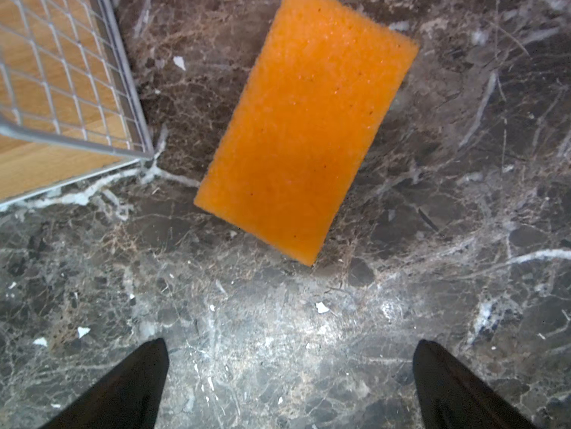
Query: Which way should I push the marble to get it closer to the orange sponge: left or right, from the camera's view?
Result: left
Query: Approaching the orange sponge to sweep it over to the marble: come at it from the left or right, in camera terms?
Result: left
